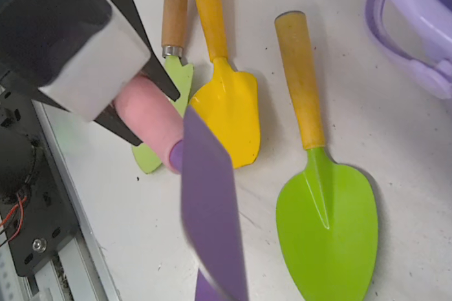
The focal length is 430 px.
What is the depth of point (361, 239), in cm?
29.3
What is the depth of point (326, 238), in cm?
30.6
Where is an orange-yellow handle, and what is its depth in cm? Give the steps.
Position in the image: (292, 22)
Endpoints: (288, 12), (316, 146)
Apparent span = √((316 − 288)² + (146 − 12)²) = 137 px
Actual span ≈ 10.1 cm
Depth = focal length × actual span ÷ apparent span = 430 × 10.1 ÷ 137 = 31.7 cm
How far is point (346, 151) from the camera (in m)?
0.325
